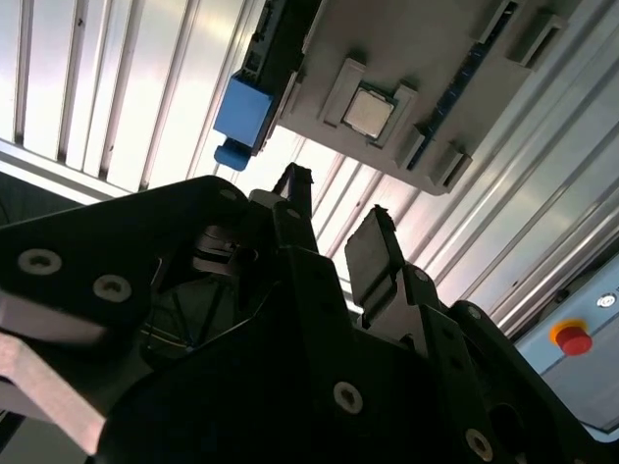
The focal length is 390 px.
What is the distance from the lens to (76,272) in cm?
6.7

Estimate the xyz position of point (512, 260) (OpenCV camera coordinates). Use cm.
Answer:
(21.3, 3.0, 40.6)

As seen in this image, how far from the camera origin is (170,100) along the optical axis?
33.7cm

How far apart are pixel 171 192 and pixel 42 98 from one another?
0.334m

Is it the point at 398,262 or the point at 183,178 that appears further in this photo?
the point at 183,178

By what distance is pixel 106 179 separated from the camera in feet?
1.248

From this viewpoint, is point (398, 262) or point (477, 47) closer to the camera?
point (398, 262)

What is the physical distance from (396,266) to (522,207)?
0.306 m

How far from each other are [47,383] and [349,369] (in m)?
0.050

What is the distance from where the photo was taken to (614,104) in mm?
319

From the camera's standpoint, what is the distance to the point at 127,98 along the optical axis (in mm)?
338

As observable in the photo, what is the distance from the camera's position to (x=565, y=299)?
0.390 m

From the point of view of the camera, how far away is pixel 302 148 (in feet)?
1.161

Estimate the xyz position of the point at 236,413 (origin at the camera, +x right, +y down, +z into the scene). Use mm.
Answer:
(-12, 29, 62)

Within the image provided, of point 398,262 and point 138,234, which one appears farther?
point 398,262

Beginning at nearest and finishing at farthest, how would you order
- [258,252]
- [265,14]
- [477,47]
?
[258,252] < [265,14] < [477,47]

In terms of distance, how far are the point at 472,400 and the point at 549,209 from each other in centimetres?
36.1

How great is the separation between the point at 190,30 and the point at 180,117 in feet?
0.236

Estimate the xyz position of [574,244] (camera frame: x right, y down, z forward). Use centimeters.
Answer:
(26.9, 1.3, 39.1)

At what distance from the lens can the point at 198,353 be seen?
0.223ft

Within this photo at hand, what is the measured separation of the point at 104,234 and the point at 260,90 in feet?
0.388

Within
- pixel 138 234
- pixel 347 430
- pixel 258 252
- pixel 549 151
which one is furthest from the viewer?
pixel 549 151

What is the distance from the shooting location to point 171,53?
1.039 feet
